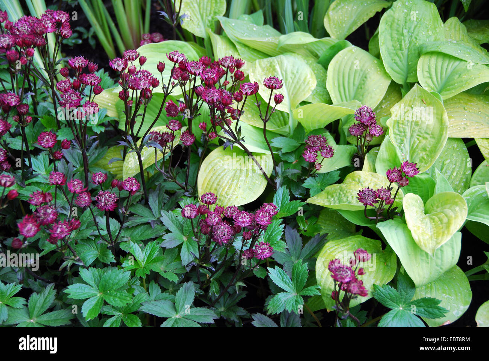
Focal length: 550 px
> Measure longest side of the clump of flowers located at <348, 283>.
Approx. 3.6 inches.
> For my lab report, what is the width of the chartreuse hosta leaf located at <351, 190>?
Approx. 3.4 inches.
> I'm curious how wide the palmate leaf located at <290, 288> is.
Approx. 3.0 inches.
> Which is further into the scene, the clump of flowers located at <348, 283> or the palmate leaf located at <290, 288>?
The palmate leaf.
